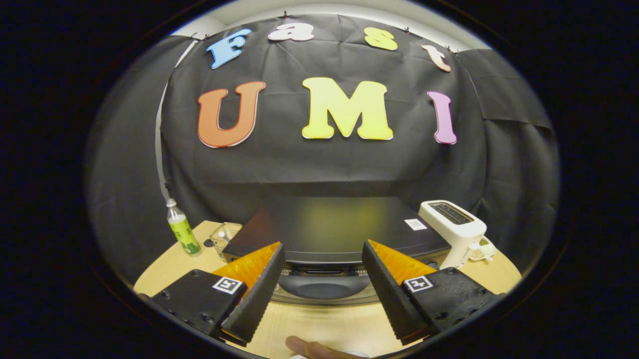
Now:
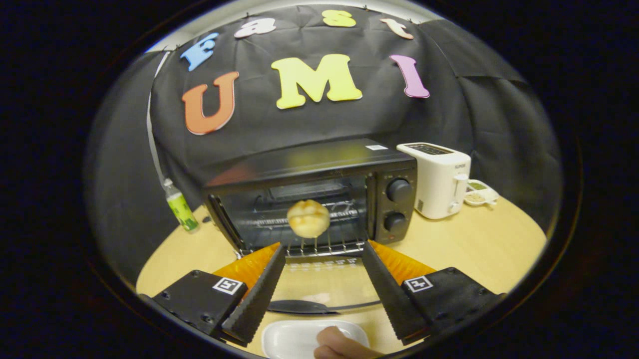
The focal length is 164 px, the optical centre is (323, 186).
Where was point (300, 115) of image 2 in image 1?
[325, 149]
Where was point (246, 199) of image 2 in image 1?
hidden
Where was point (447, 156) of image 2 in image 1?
[467, 226]
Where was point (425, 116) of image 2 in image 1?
[446, 163]
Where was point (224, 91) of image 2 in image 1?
[246, 103]
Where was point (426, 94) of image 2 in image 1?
[453, 141]
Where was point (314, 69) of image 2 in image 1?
[349, 96]
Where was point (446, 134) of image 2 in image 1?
[461, 182]
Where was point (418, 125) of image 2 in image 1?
[438, 173]
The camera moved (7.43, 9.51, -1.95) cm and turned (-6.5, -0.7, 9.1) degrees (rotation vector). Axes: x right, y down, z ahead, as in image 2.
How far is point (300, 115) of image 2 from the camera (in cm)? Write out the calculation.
In image 1: (325, 149)
Lens distortion: too large to triangulate
Estimated depth ≈ 55.7 cm
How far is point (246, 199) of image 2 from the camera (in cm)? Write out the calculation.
In image 1: hidden, so can't triangulate
Estimated depth ≈ 32.2 cm
